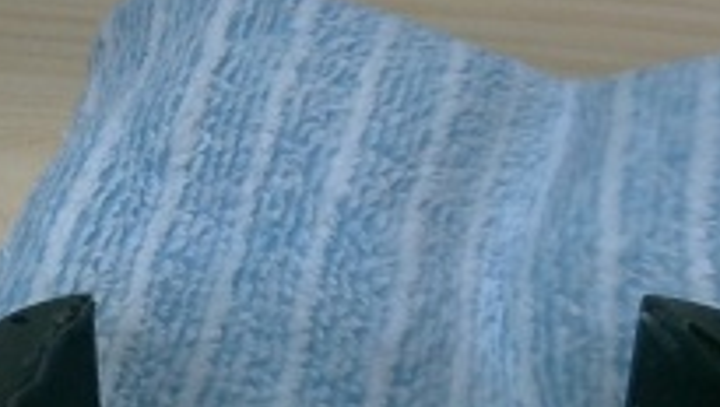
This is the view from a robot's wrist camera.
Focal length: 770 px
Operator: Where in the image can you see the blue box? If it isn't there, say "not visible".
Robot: not visible
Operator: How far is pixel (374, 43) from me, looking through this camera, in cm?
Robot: ~13.1 centimetres
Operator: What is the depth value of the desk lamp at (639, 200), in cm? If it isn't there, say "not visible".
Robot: not visible
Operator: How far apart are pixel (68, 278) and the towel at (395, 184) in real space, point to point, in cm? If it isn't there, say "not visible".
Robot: ~4.9 centimetres
